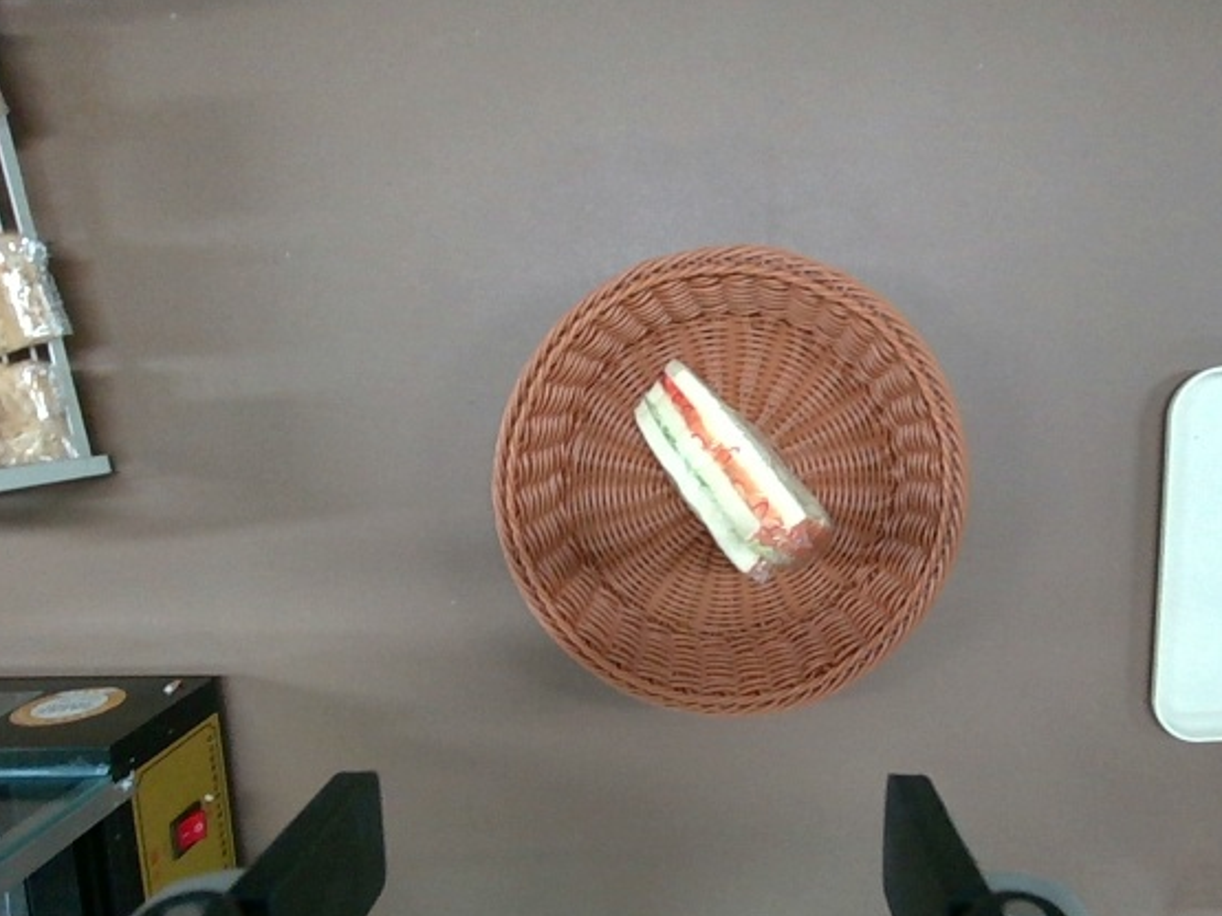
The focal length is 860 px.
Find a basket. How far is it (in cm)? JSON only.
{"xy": [622, 573], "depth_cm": 58.2}
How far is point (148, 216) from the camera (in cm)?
55.1
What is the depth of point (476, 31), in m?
0.532
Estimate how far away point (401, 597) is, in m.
0.596
